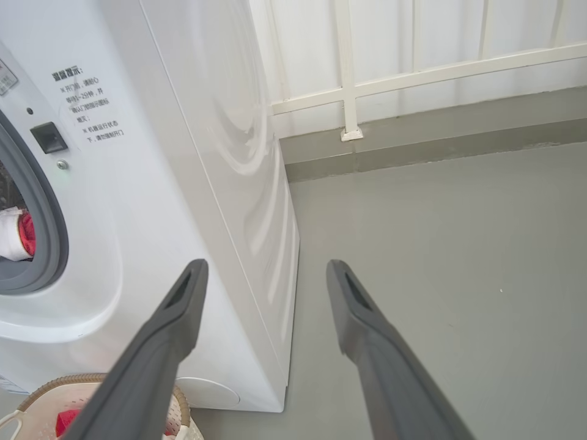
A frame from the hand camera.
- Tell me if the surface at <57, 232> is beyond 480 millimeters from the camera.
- No
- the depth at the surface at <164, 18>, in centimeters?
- 21.5 centimeters
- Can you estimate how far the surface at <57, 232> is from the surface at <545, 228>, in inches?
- 33.0 inches
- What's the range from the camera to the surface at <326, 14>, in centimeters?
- 95.0 centimeters
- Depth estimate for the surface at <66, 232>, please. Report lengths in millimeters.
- 262 millimeters
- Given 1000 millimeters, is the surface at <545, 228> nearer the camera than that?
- Yes
